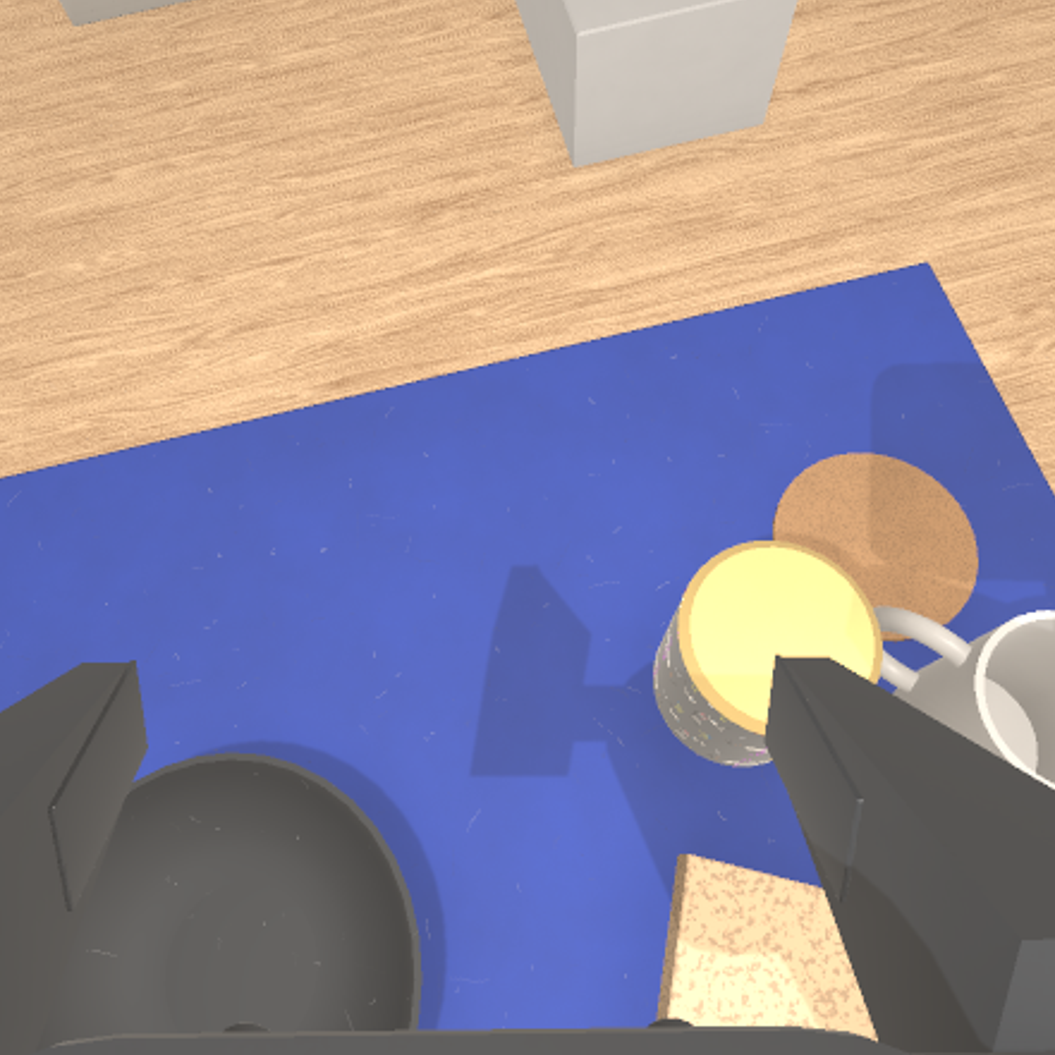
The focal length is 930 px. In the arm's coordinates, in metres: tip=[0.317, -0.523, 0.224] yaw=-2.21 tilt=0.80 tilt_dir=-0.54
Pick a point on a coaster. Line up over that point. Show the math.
Coaster: pixel (883, 532)
Where the gripper would land if lowered vertically: (523, 812)
Gap right in the picture ≈ 0.184 m
Gap up in the picture ≈ 0.127 m
Picture right, in the arm's axes = (cos(yaw), sin(yaw)) = (cos(-2.21), sin(-2.21)) = (-0.597, -0.803)
Picture up, in the arm's axes = (-sin(yaw), cos(yaw)) = (0.803, -0.597)
Move = gap right · picture right + gap up · picture up = 0.184 · (-0.597, -0.803) + 0.127 · (0.803, -0.597) = (-0.008, -0.224) m
New position = tip + move = (0.317, -0.523) + (-0.008, -0.224) = (0.309, -0.747) m
Length of the move = √((-0.008)² + (-0.224)²) = 0.224 m
Lined up before moving (within 0.02 m)? 0.224 ≥ 0.02, so no
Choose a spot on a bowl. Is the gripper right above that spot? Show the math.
Bowl: pixel (240, 912)
Where the gripper would land if lowered vertically: (523, 812)
Gap right in the picture ≈ -0.128 m
Gap up in the picture ≈ -0.039 m
Picture right, in the arm's axes = (cos(yaw), sin(yaw)) = (cos(-2.21), sin(-2.21)) = (-0.597, -0.803)
Picture up, in the arm's axes = (-sin(yaw), cos(yaw)) = (0.803, -0.597)
Move = gap right · picture right + gap up · picture up = -0.128 · (-0.597, -0.803) + (-0.039) · (0.803, -0.597) = (0.045, 0.126) m
New position = tip + move = (0.317, -0.523) + (0.045, 0.126) = (0.362, -0.397) m
Length of the move = √(0.045² + 0.126²) = 0.134 m
Lined up (within 0.02 m)? 0.134 ≥ 0.02, so no
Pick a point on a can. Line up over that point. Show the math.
Can: pixel (745, 637)
Where the gripper would land if lowered vertically: (523, 812)
Gap right in the picture ≈ 0.087 m
Gap up in the picture ≈ 0.054 m
Picture right, in the arm's axes = (cos(yaw), sin(yaw)) = (cos(-2.21), sin(-2.21)) = (-0.597, -0.803)
Picture up, in the arm's axes = (-sin(yaw), cos(yaw)) = (0.803, -0.597)
Move = gap right · picture right + gap up · picture up = 0.087 · (-0.597, -0.803) + 0.054 · (0.803, -0.597) = (-0.009, -0.102) m
New position = tip + move = (0.317, -0.523) + (-0.009, -0.102) = (0.308, -0.625) m
Length of the move = √((-0.009)² + (-0.102)²) = 0.102 m
Lined up before moving (within 0.02 m)? 0.102 ≥ 0.02, so no
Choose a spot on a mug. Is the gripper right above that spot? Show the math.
Mug: pixel (1032, 697)
Where the gripper would land if lowered vertically: (523, 812)
Gap right in the picture ≈ 0.227 m
Gap up in the picture ≈ 0.044 m
Picture right, in the arm's axes = (cos(yaw), sin(yaw)) = (cos(-2.21), sin(-2.21)) = (-0.597, -0.803)
Picture up, in the arm's axes = (-sin(yaw), cos(yaw)) = (0.803, -0.597)
Move = gap right · picture right + gap up · picture up = 0.227 · (-0.597, -0.803) + 0.044 · (0.803, -0.597) = (-0.100, -0.209) m
New position = tip + move = (0.317, -0.523) + (-0.100, -0.209) = (0.217, -0.732) m
Length of the move = √((-0.100)² + (-0.209)²) = 0.232 m
Lined up (within 0.02 m)? 0.232 ≥ 0.02, so no
